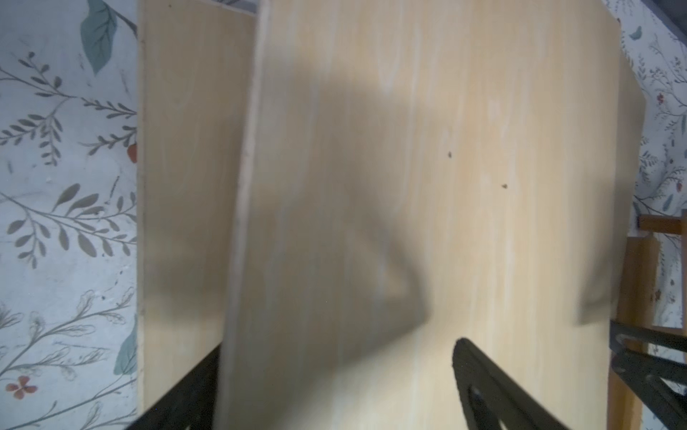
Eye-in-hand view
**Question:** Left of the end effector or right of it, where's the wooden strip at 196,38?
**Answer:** left

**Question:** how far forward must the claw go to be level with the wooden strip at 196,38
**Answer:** approx. 8.7 cm

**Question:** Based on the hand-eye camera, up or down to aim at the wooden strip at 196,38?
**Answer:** up

